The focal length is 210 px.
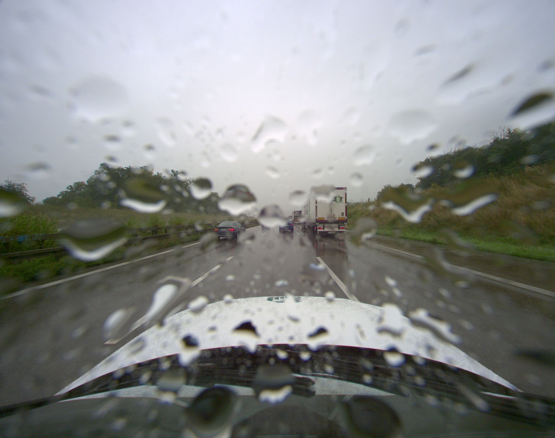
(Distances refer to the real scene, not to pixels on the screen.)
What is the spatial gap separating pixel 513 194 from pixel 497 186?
346 centimetres

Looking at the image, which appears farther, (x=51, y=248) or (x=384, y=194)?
(x=384, y=194)

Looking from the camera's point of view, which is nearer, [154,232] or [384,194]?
[154,232]

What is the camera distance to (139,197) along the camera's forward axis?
76879mm

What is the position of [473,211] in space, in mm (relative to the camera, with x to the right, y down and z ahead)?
(13613, -441, 14735)

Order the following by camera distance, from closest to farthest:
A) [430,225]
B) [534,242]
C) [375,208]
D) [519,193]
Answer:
1. [534,242]
2. [519,193]
3. [430,225]
4. [375,208]

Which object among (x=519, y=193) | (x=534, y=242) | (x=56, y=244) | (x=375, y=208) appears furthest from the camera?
(x=375, y=208)

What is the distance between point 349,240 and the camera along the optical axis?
1665 cm

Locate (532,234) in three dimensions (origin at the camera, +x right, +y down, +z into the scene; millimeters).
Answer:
(12574, 850, 10393)

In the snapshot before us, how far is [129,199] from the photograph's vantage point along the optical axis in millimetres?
78573

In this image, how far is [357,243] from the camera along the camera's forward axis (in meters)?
16.6

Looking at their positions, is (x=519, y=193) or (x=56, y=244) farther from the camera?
(x=519, y=193)

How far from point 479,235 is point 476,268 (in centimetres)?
923

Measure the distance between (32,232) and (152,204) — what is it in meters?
81.9

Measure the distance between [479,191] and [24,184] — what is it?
8914cm

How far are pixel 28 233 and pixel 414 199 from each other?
3095cm

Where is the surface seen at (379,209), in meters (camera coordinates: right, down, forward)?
(14.57, -1.17, 30.83)

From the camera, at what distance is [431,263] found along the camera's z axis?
22.0 ft

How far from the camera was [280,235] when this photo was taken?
24.2 m

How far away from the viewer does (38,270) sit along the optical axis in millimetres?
5613

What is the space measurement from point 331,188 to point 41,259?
15.9m

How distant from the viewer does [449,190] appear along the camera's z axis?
21527mm

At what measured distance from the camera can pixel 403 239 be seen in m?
15.7
